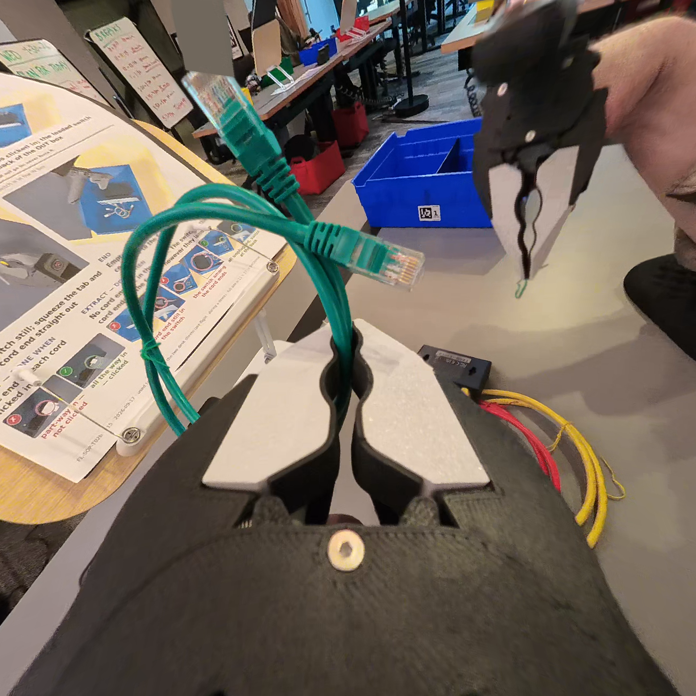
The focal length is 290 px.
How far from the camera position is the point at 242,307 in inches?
10.77

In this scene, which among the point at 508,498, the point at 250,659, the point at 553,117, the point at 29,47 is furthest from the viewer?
the point at 29,47

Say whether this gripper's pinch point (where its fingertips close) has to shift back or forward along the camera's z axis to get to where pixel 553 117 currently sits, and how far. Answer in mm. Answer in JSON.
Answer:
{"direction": "forward", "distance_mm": 74}

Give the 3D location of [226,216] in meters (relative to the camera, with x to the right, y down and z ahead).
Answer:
(-0.039, -0.043, 0.095)

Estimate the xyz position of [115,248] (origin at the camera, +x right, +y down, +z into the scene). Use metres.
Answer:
(-0.209, -0.090, 0.262)

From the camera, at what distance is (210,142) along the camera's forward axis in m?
2.434

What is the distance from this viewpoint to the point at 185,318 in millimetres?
265

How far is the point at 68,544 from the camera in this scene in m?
0.378

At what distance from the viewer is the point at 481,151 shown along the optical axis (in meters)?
0.253

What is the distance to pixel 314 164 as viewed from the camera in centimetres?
241.8

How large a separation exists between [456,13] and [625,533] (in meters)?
7.624

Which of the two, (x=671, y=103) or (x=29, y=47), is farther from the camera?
(x=29, y=47)

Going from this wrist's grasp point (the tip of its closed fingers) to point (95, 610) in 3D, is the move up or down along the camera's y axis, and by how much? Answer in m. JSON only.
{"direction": "down", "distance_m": 0.051}

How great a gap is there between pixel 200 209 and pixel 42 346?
0.742ft

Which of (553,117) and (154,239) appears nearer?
(553,117)

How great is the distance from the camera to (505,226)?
0.262 metres

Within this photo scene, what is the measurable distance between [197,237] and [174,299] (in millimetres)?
73

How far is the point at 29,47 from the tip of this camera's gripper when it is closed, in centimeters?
155.9

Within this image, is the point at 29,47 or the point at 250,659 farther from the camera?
the point at 29,47

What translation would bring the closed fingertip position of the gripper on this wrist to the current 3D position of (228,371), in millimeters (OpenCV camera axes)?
(-198, 49, 343)

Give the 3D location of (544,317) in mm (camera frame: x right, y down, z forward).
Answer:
(253, -39, 375)

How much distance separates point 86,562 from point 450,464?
50.7 cm

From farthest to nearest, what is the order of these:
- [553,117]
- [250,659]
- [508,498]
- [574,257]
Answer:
[574,257], [553,117], [508,498], [250,659]

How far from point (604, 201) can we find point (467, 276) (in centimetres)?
25.8

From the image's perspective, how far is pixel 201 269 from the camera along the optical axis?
28.6 centimetres

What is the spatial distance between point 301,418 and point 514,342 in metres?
0.365

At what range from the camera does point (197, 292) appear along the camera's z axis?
27.7cm
